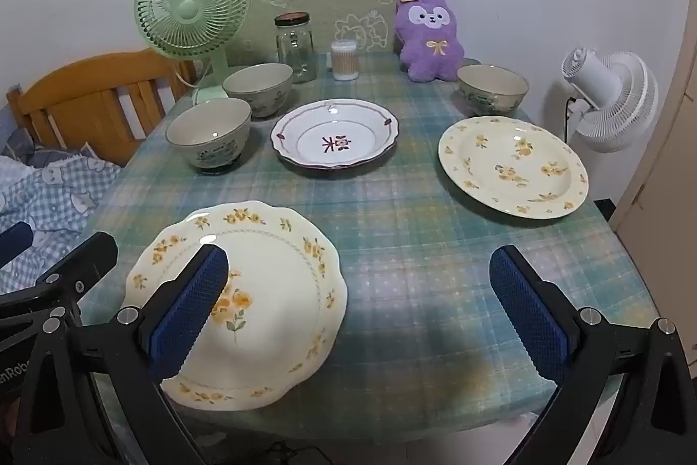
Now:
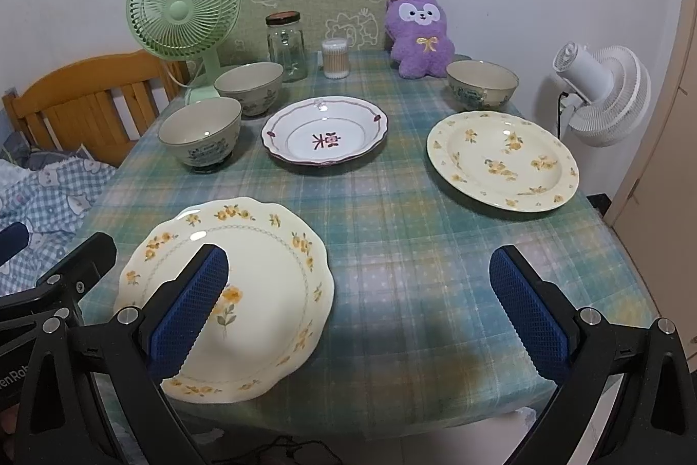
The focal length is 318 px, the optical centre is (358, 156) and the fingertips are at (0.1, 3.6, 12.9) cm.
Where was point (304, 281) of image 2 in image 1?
[316, 287]
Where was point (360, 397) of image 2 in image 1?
[374, 404]
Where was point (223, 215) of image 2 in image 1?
[232, 219]
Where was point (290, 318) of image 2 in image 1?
[302, 325]
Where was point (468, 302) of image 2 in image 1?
[479, 309]
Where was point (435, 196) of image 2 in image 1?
[447, 201]
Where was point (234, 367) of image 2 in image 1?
[244, 373]
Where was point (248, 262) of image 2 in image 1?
[259, 267]
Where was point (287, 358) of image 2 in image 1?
[300, 365]
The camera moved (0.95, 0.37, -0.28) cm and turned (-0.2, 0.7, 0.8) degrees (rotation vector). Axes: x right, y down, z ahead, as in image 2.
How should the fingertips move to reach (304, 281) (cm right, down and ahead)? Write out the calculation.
In image 1: (316, 287)
Lens distortion: too large to triangulate
Estimated depth ≈ 25.9 cm
Right of the camera ≈ -4.7 cm
Down from the camera ≈ 10.9 cm
Offset = (right, down, depth) − fingertips = (-4.7, 10.9, 25.9) − (0.1, 3.6, 12.9) = (-4.8, 7.3, 13.0) cm
Between the fingers? no
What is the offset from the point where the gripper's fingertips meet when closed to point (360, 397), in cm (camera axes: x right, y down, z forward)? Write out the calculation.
In image 1: (374, 404)
Lens distortion: too large to triangulate
Estimated depth ≈ 18.8 cm
Right of the camera ≈ 0.2 cm
Down from the camera ≈ 18.1 cm
Offset = (right, down, depth) − fingertips = (0.2, 18.1, 18.8) − (0.1, 3.6, 12.9) = (0.1, 14.5, 5.9) cm
Between the fingers? no
